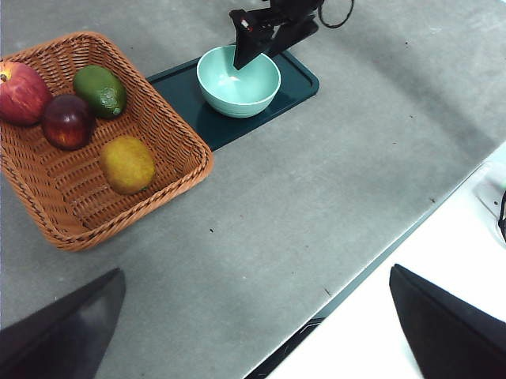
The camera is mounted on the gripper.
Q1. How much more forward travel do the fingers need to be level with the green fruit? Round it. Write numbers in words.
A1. thirty-seven centimetres

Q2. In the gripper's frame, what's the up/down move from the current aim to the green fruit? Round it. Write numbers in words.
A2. up: three centimetres

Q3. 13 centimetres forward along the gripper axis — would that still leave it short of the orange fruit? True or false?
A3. true

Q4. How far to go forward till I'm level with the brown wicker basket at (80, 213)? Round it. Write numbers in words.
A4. twenty-eight centimetres

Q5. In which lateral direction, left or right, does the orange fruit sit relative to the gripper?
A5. left

